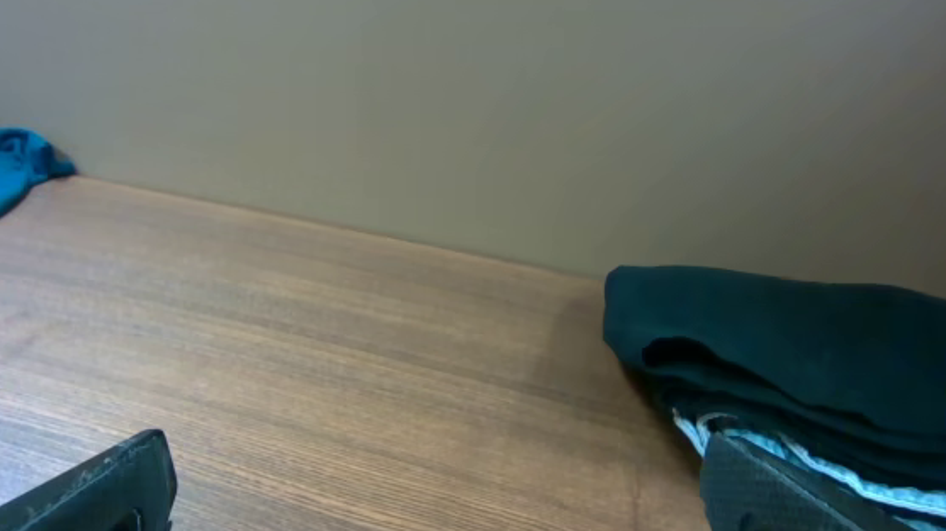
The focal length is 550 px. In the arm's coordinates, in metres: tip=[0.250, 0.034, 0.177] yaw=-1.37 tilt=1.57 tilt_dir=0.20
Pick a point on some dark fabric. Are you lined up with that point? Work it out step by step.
Dark fabric: at (853, 367)
Where the gripper would land if lowered vertically: below the picture
Error right in the picture ≈ 0.288 m
Error up in the picture ≈ 0.235 m
Picture right, in the arm's axes = (cos(yaw), sin(yaw)) = (cos(-1.37), sin(-1.37)) = (0.199, -0.980)
Picture up, in the arm's axes = (-sin(yaw), cos(yaw)) = (0.980, 0.199)
Move = error right × picture right + error up × picture up = 0.288 × (0.199, -0.980) + 0.235 × (0.980, 0.199) = (0.288, -0.235) m
New position = tip + move = (0.250, 0.034) + (0.288, -0.235) = (0.538, -0.201) m
Distance to move = √(0.288² + (-0.235)²) = 0.372 m
Lined up (within 0.02 m)? 0.372 ≥ 0.02, so no
